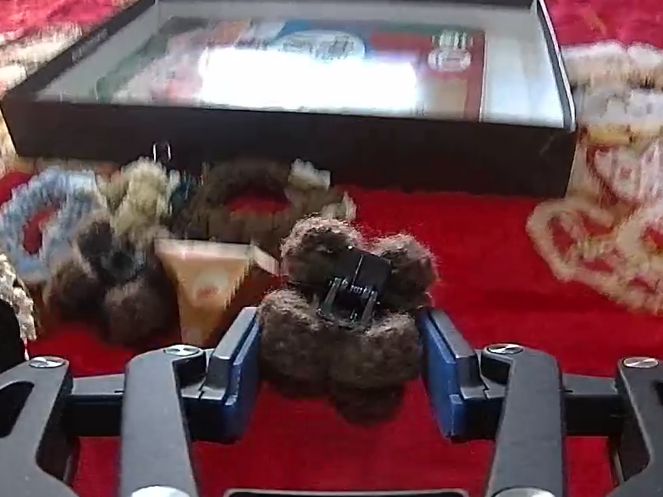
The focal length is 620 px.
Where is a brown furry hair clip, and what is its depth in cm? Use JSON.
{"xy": [360, 367], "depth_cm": 12.6}
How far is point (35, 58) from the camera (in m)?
0.491
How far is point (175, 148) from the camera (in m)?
0.315
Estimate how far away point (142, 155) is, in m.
0.323
